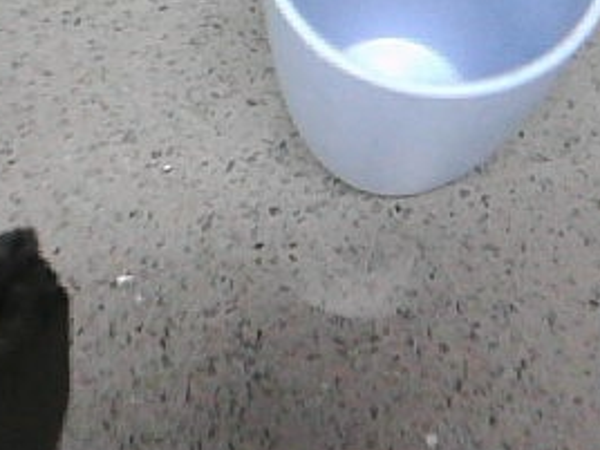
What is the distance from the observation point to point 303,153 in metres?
0.326

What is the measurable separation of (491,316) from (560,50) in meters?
0.111

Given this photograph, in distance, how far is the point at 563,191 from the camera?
322 millimetres

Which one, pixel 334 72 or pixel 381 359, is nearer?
pixel 334 72

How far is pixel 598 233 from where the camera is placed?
0.318 m

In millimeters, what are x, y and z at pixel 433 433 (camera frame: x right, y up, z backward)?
(36, -55, -302)

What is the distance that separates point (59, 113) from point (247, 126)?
2.18 inches

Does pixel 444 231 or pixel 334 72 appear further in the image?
pixel 444 231

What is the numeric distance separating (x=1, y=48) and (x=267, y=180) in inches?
3.60

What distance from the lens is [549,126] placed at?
32.9 centimetres

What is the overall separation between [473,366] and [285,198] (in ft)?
0.232

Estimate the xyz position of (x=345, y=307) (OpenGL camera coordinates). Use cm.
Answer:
(1.3, -2.3, -31.2)

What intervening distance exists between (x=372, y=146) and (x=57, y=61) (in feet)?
0.397

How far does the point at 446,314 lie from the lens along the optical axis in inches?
12.25

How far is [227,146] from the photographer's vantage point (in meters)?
0.326

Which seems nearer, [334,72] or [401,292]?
[334,72]

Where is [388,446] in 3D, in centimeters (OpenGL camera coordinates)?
(2.4, -5.8, -30.1)

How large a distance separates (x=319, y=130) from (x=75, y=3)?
10.8 cm

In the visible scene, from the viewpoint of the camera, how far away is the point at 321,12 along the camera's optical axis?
0.310m

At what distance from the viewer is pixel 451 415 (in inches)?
11.93

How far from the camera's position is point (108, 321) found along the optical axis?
310 millimetres
